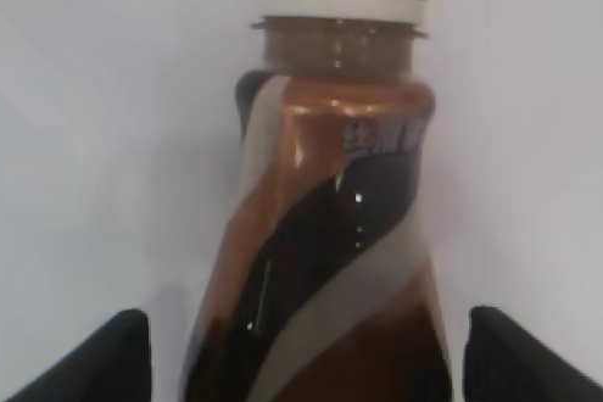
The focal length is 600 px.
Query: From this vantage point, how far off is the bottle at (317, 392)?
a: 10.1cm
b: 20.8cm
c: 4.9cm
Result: a
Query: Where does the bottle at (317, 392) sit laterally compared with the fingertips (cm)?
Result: right 0.1cm
